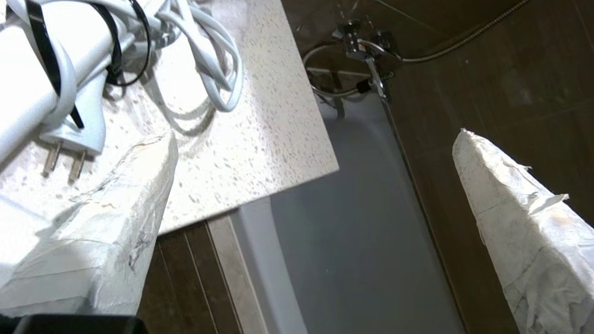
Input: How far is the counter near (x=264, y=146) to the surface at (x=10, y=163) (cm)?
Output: around 18.1 cm
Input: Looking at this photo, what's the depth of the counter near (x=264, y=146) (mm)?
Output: around 312 mm
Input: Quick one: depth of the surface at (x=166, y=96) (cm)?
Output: around 24.7 cm
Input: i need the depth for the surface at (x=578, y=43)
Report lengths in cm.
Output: around 93.6 cm
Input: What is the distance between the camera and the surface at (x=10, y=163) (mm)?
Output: around 167 mm
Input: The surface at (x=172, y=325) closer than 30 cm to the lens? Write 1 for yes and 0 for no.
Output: 0
